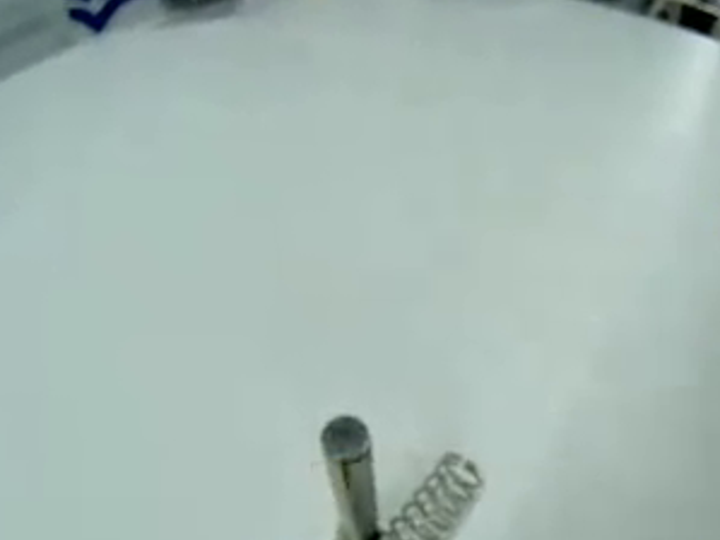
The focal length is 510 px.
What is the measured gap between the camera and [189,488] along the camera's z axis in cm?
16.1

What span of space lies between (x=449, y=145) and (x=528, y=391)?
0.732 feet

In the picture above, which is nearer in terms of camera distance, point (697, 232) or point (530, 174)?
point (697, 232)

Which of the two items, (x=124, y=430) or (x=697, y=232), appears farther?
(x=697, y=232)

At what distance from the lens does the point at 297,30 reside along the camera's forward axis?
0.699 meters

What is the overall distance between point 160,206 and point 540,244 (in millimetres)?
230

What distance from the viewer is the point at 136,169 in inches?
13.73

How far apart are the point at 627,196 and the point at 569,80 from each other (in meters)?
0.283

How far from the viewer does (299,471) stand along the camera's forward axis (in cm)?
16.5

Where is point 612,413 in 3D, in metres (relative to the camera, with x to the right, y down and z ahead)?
(0.096, 0.056, 0.175)

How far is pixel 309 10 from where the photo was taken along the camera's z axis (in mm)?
844

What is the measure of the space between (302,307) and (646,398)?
15.4cm

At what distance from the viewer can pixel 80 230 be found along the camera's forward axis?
0.292 m

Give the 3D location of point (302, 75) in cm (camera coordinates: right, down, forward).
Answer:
(-6.9, -19.7, 50.2)

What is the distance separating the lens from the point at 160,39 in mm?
731

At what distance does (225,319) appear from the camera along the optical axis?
0.225m

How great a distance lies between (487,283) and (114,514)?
0.192 meters

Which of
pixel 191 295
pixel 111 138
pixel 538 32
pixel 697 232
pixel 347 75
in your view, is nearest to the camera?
pixel 191 295

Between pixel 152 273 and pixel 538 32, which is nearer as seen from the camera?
pixel 152 273

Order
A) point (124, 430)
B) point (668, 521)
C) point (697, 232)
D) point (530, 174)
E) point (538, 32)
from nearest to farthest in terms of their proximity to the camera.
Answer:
point (668, 521) < point (124, 430) < point (697, 232) < point (530, 174) < point (538, 32)

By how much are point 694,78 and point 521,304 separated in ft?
2.260

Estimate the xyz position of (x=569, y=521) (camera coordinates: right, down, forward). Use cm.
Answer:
(6.5, 8.3, 14.2)

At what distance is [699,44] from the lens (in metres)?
0.975
